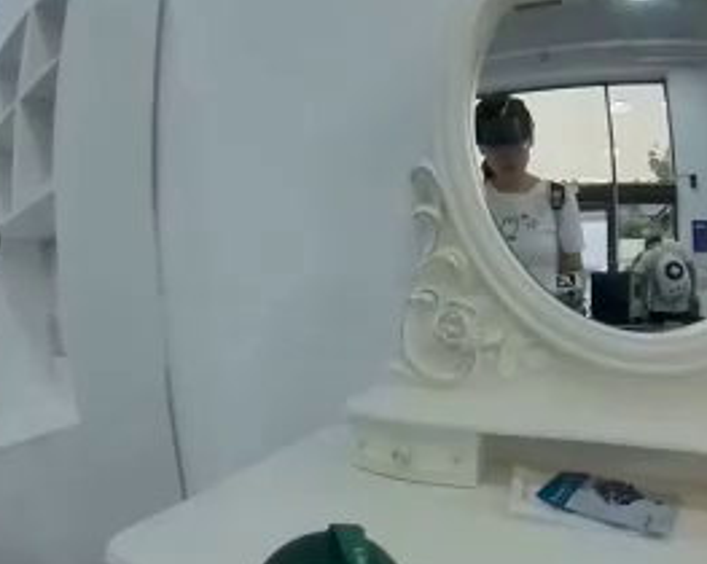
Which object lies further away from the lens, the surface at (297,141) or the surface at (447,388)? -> The surface at (297,141)
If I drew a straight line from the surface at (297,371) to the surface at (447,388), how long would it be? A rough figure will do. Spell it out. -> Thirty-one centimetres
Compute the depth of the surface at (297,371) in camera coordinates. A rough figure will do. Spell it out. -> Seventy-five centimetres
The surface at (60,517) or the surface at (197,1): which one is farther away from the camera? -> The surface at (197,1)
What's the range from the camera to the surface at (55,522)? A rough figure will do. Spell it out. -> Sixty-five centimetres
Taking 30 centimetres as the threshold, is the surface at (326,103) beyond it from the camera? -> Yes
